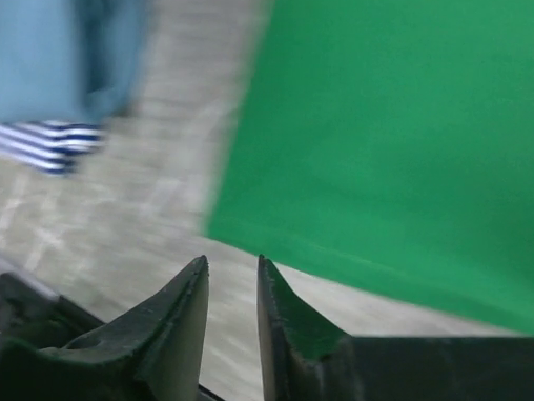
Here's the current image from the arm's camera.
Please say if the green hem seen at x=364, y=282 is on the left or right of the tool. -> right
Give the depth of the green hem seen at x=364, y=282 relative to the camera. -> about 278 millimeters
